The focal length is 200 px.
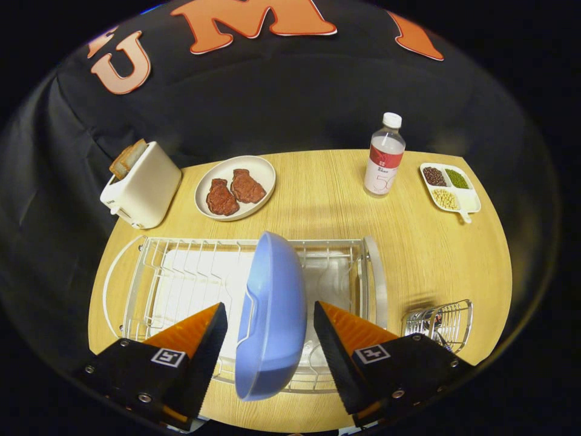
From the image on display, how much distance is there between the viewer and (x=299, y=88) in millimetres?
362

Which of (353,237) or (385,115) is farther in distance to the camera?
(353,237)

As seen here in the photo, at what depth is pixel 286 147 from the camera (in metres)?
0.533

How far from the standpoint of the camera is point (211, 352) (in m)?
0.084

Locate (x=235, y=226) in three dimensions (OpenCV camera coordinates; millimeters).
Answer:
(-106, 19, 371)

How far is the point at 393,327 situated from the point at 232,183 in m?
0.437

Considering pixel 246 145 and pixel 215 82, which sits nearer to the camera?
pixel 215 82

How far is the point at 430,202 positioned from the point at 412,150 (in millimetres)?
239

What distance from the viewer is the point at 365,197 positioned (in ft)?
1.229

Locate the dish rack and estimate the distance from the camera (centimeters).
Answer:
(146, 284), 31.0 centimeters

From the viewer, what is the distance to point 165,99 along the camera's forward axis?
37.0cm

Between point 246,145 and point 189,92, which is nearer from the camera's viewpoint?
point 189,92

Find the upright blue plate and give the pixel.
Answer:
(270, 315)

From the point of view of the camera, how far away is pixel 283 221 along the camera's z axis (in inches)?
14.54

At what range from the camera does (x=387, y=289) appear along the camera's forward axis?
0.881 feet

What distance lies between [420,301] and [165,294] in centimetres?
45.4

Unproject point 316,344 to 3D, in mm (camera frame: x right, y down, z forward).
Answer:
(45, 207, 230)

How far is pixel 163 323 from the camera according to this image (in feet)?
0.857

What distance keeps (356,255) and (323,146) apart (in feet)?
1.187
